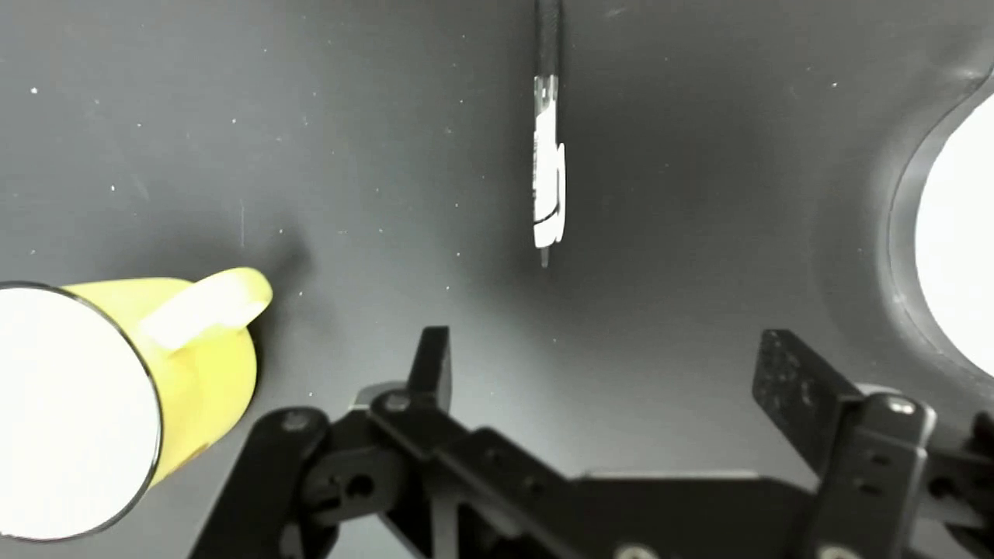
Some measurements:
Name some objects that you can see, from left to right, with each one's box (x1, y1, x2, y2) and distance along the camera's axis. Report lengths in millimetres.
- yellow mug: [0, 268, 273, 541]; 200 mm
- white round plate: [0, 285, 161, 540]; 204 mm
- black and white pen: [533, 0, 565, 267]; 265 mm
- white round plate: [915, 98, 994, 375]; 249 mm

